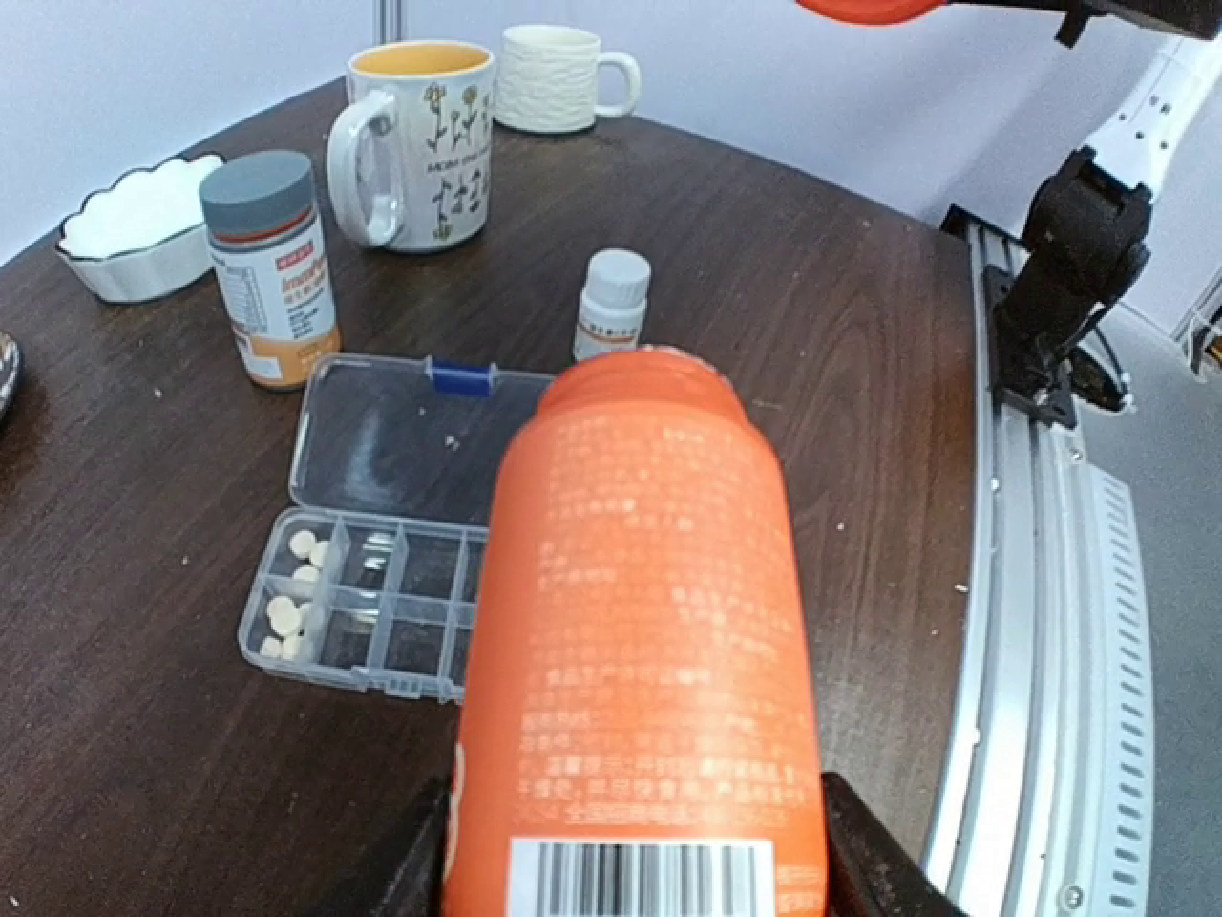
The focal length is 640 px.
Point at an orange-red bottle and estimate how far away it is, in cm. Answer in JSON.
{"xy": [640, 633], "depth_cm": 7.3}
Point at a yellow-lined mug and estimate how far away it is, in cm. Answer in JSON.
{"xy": [422, 142], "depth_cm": 31.3}
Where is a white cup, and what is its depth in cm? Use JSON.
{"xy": [552, 77], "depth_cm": 48.3}
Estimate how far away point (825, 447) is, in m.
0.32
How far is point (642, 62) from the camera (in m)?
0.60
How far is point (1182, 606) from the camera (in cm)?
29.0
